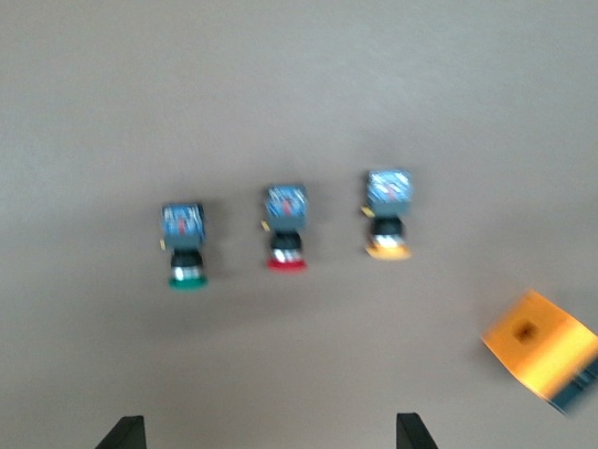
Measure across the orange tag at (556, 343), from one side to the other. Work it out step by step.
True size ≈ 7.0 cm
Edge pixels: (521, 383), (577, 321)
Size in the image = √((577 − 521)² + (383 − 321)²) = 84 px
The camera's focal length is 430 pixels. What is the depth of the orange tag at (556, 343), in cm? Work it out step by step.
Distance from the camera = focal length × true size ÷ size in the image = 430 × 7.0 ÷ 84 = 35.8 cm
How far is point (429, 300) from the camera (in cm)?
42.6
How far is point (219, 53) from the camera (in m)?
0.360
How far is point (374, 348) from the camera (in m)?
0.442
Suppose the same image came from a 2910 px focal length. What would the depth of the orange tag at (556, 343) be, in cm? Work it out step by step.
Distance from the camera = focal length × true size ÷ size in the image = 2910 × 7.0 ÷ 84 = 242.5 cm
